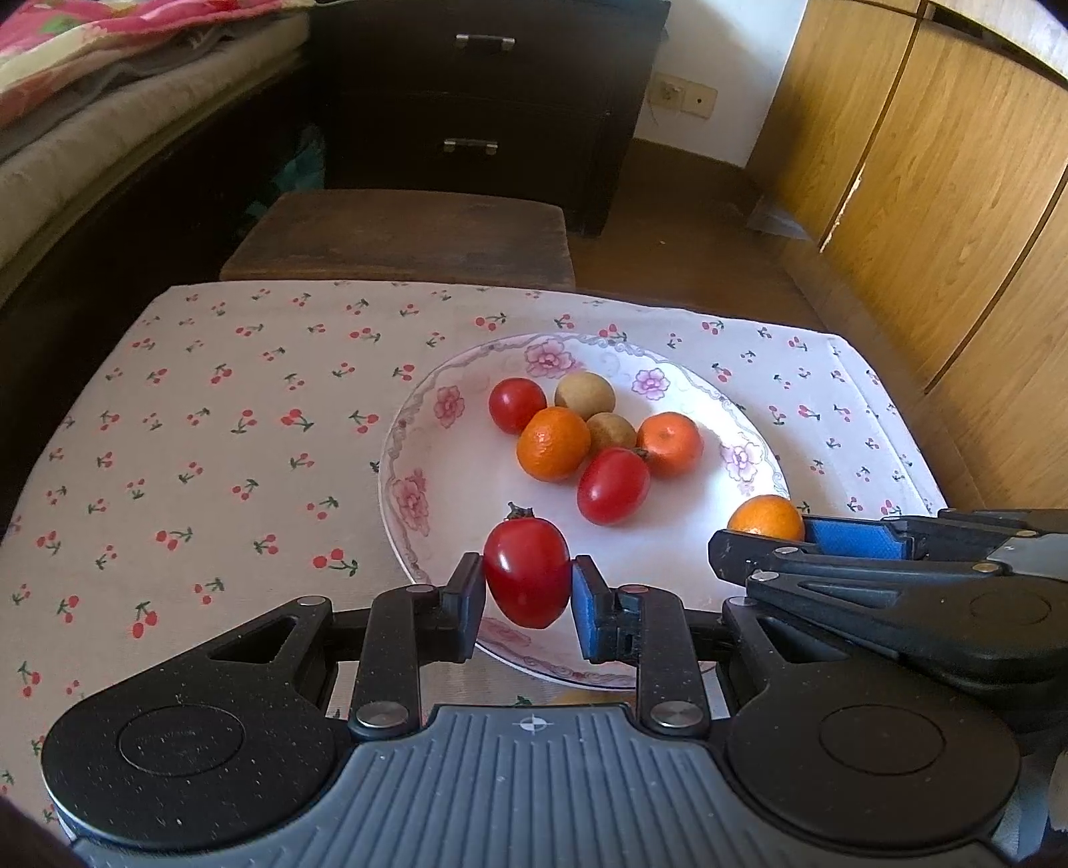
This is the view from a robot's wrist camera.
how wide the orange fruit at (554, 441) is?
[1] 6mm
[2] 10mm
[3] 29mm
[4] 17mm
[3] 29mm

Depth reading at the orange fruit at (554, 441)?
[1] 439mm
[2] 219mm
[2] 219mm

